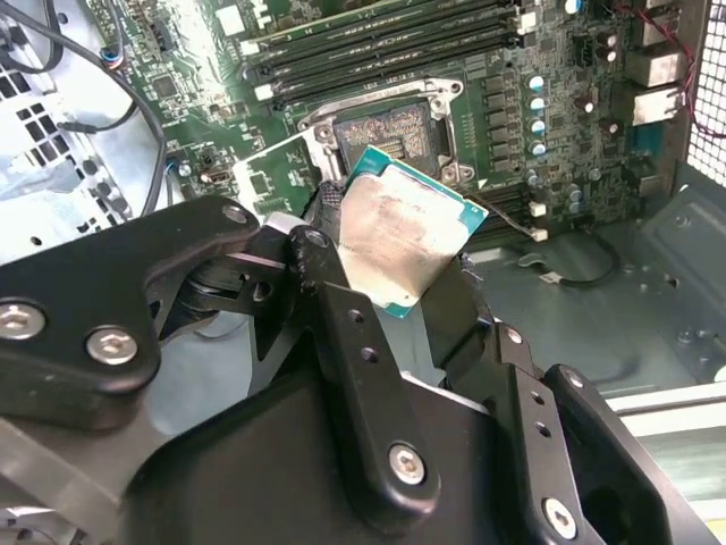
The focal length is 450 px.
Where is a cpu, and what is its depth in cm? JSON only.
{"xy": [401, 240], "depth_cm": 14.5}
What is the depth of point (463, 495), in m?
0.070
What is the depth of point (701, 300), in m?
0.217
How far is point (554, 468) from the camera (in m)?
0.076
